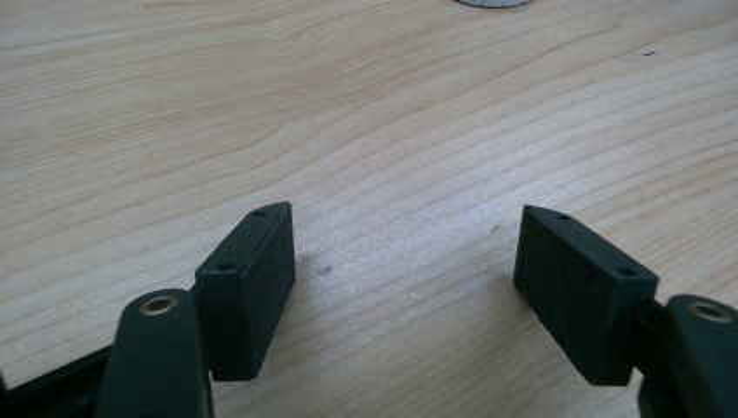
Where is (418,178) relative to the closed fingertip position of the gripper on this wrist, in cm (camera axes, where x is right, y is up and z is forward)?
(0.7, 1.8, 1.4)

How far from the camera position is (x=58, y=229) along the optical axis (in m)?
0.115

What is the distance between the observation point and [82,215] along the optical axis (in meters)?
0.118

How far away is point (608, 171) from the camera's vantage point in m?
0.128

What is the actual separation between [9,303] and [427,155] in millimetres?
129

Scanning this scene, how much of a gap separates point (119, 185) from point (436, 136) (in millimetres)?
110

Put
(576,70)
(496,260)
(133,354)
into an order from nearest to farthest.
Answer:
1. (133,354)
2. (496,260)
3. (576,70)

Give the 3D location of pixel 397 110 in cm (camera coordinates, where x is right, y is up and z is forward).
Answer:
(1.1, 3.8, 14.6)

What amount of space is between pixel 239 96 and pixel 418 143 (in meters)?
0.074

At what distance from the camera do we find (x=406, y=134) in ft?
0.456

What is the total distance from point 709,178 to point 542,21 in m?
0.098

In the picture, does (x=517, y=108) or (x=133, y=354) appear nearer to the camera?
(x=133, y=354)

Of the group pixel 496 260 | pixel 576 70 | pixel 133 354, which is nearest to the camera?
pixel 133 354

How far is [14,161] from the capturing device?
5.13 inches

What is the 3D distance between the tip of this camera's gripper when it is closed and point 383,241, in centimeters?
0.6

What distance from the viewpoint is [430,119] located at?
14.3cm

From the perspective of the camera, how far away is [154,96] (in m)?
0.149

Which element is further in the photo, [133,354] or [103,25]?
[103,25]

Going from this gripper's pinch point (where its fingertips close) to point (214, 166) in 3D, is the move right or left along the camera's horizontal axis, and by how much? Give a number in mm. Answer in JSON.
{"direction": "left", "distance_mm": 63}

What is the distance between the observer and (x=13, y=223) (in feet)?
0.381

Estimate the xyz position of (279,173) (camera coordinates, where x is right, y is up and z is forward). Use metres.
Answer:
(-0.031, 0.012, 0.130)

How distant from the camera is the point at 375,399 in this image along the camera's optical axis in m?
0.089

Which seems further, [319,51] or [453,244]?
[319,51]

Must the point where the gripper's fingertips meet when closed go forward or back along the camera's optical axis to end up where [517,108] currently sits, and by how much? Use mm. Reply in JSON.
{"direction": "forward", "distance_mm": 32}

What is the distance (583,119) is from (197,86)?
0.152m

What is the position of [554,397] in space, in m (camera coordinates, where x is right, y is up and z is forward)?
(0.044, -0.045, 0.090)

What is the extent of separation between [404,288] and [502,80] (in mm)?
100
